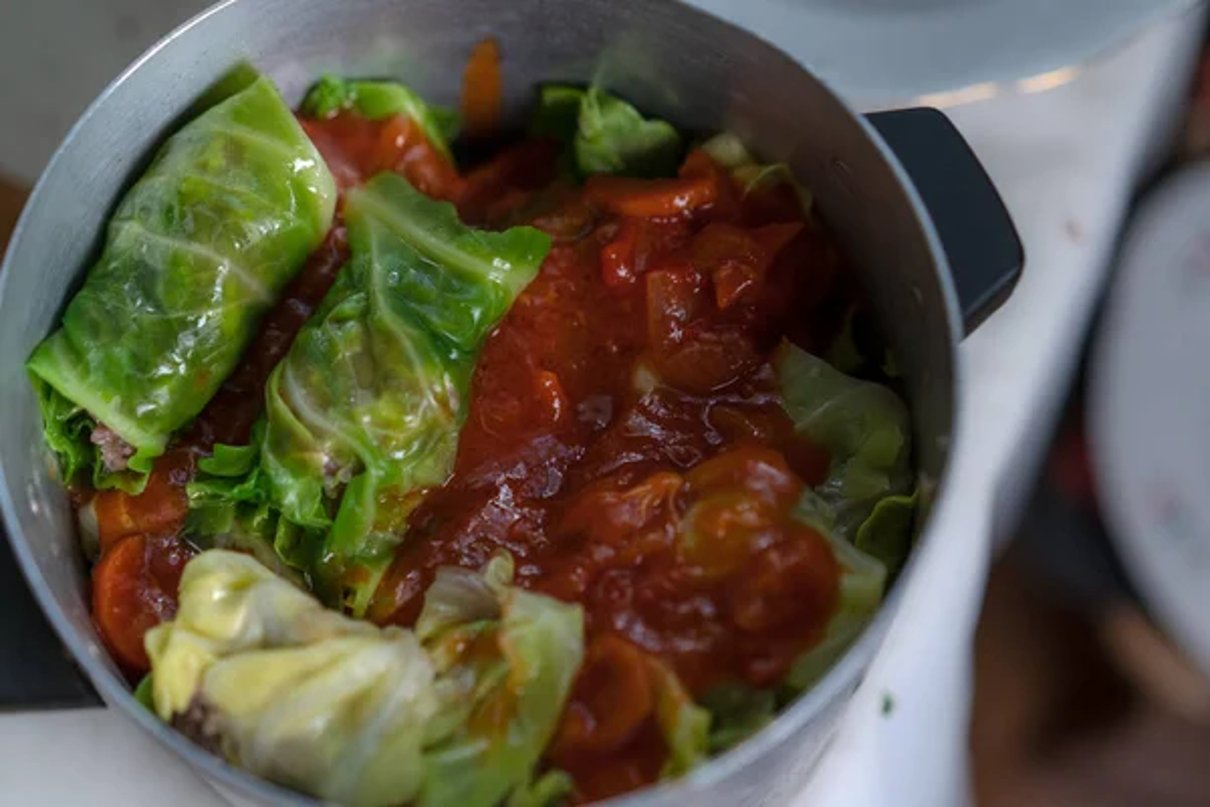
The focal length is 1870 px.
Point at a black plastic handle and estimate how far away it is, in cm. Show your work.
Position in the image: (958, 206)
Edge pixels: (910, 109), (1003, 301)
Span in the image = √((1003 - 910)² + (301 - 109)²) = 213 px
Real span ≈ 5.0 cm
Distance = focal length × real span / span in the image = 1870 × 5.0 / 213 = 43.9 cm
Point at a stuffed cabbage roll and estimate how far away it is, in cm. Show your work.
Position in the image: (384, 376)
Edge pixels: (315, 578), (452, 206)
Span in the image = √((452 - 315)² + (578 - 206)²) = 396 px
Real span ≈ 9.4 cm
Distance = focal length × real span / span in the image = 1870 × 9.4 / 396 = 44.4 cm
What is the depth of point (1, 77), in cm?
54.2
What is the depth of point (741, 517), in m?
0.420
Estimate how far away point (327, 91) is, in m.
0.481
